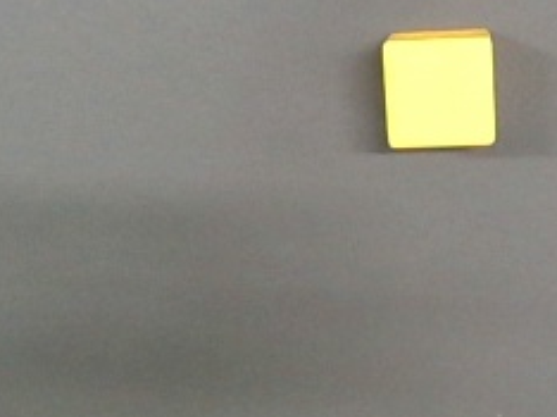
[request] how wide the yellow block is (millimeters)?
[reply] about 49 millimetres
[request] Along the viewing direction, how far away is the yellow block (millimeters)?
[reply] about 419 millimetres
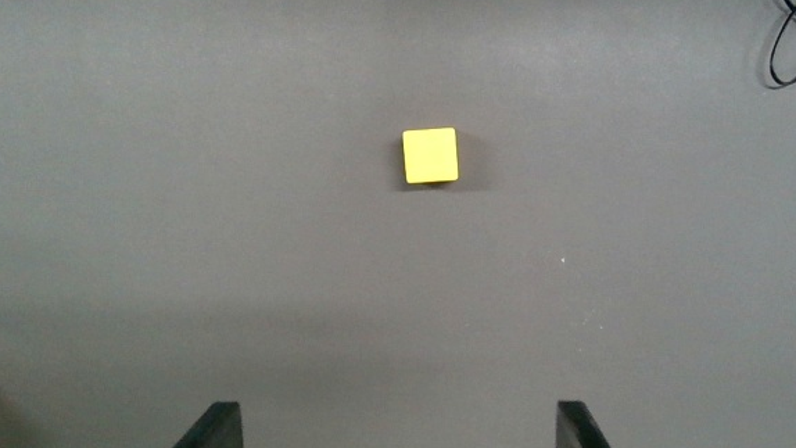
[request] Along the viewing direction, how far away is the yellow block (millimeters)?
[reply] about 511 millimetres
